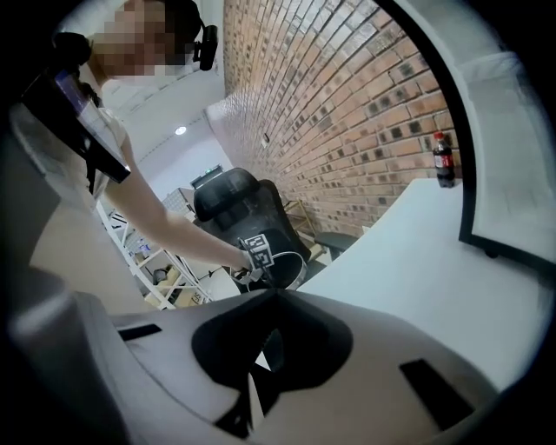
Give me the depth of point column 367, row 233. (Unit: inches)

11.6 in

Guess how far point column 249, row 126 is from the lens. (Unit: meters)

1.434 m

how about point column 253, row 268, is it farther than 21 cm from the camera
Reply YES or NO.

YES

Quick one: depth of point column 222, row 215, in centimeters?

64.8 cm

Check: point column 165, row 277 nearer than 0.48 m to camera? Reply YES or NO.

NO

